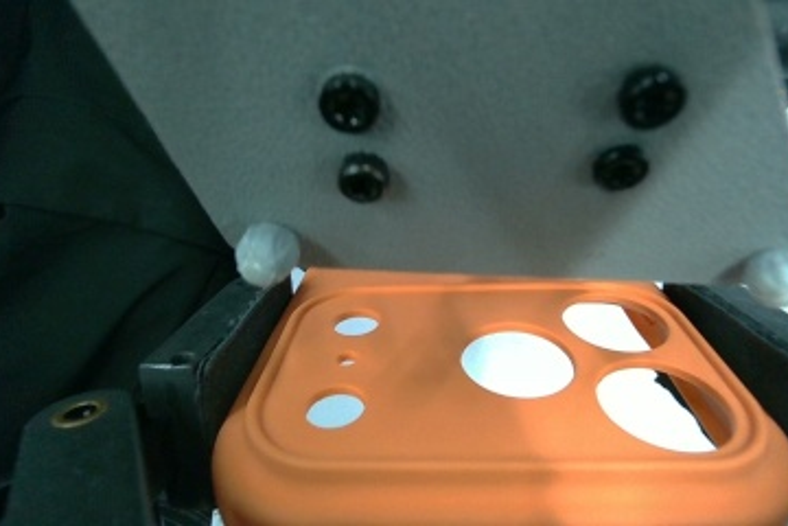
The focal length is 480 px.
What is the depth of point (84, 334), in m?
0.23
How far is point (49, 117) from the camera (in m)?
0.23
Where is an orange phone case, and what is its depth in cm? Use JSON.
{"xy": [454, 454], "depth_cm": 5.8}
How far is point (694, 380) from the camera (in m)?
0.07
